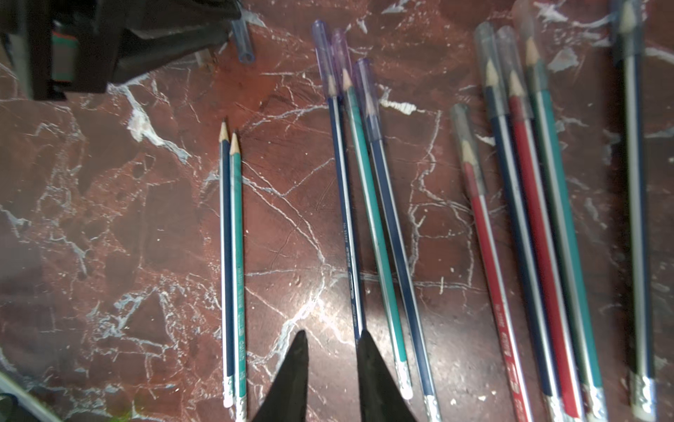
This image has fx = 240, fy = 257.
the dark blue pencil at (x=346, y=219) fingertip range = 66 mm
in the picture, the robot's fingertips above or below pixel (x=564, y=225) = below
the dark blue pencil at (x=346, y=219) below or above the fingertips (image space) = above
